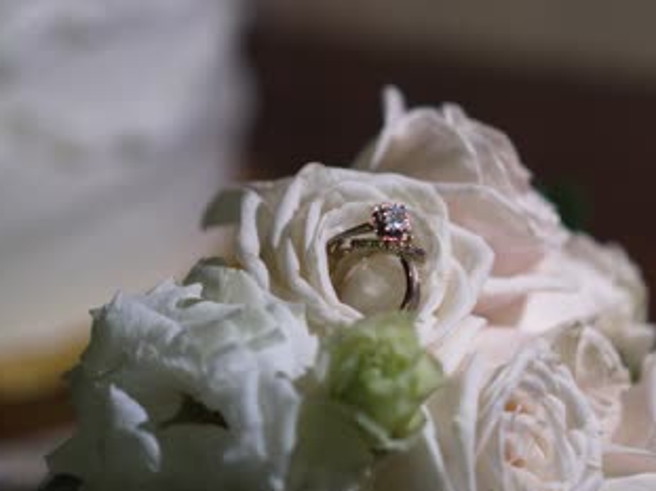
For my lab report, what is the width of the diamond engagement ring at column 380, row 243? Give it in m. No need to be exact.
0.02m

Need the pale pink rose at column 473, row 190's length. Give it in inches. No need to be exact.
2in

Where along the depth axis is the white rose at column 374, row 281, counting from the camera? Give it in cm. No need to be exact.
46cm

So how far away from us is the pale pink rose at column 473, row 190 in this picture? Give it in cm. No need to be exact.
47cm

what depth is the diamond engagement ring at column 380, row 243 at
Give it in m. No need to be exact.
0.45m

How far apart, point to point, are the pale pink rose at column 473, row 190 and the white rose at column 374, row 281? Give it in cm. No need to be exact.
3cm

